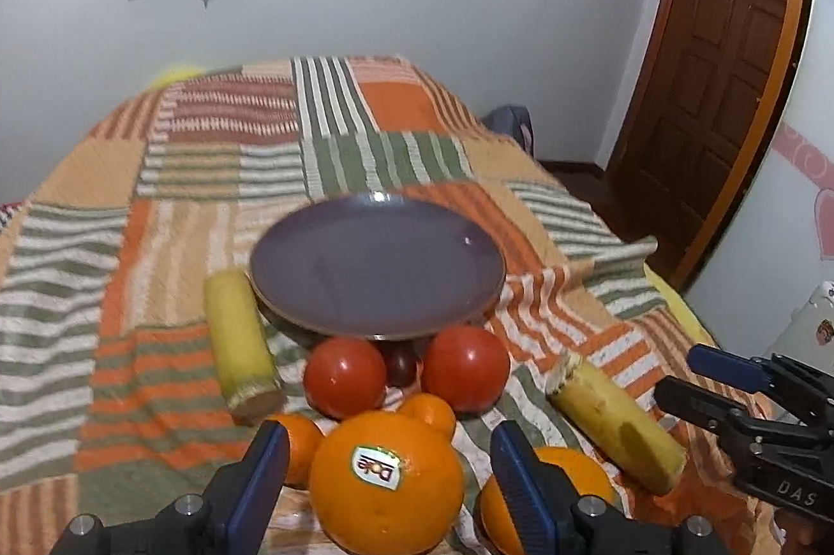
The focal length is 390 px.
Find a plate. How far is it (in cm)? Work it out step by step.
Position in the image: (378, 267)
Edge pixels: (250, 253), (504, 280)
Apparent size = √((504 − 250)² + (280 − 253)²) = 255 px
Actual size ≈ 19.4 cm
Distance = focal length × actual size / apparent size = 390 × 19.4 / 255 = 29.7 cm
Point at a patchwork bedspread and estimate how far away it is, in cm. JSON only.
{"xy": [71, 274], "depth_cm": 25.8}
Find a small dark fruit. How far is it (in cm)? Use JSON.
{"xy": [401, 363], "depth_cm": 23.2}
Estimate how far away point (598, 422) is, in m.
0.203
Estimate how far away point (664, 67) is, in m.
1.281
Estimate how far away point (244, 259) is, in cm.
30.3
